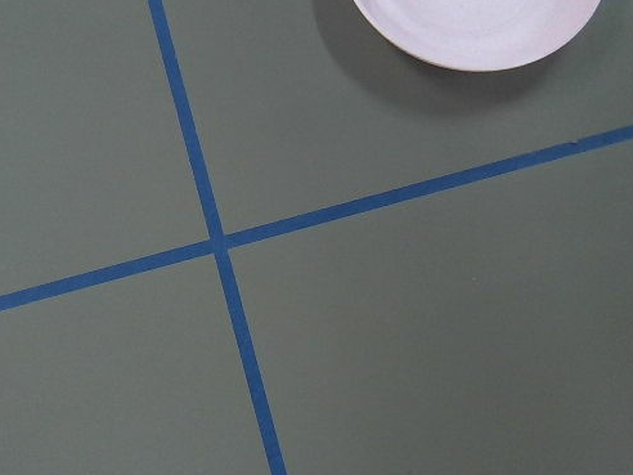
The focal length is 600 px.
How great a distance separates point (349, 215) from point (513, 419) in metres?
0.182

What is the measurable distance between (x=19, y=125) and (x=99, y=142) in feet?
0.199

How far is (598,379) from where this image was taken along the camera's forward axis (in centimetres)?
42.4

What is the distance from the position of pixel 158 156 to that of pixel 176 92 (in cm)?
5.1

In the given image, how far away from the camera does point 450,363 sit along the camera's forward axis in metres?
0.421

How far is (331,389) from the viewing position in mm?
414

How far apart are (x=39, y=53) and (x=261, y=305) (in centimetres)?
25.3

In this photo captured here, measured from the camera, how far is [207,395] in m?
0.410

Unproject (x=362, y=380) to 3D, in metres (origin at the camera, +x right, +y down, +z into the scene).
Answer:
(0.032, 0.100, 0.416)

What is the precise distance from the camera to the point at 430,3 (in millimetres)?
458

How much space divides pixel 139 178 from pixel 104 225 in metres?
0.042

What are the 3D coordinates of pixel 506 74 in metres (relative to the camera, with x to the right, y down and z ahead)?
(0.143, -0.123, 0.457)

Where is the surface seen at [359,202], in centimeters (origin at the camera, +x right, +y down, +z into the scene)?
(3.1, -2.5, 43.6)

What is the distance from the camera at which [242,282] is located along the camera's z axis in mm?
423

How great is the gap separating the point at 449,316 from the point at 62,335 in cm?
27.3

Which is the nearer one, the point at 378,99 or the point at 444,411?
the point at 444,411

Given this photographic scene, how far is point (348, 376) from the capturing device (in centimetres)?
41.6

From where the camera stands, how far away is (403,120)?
1.468ft

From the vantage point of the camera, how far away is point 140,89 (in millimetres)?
442

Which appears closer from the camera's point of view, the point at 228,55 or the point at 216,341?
the point at 216,341

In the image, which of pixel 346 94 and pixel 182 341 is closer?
pixel 182 341
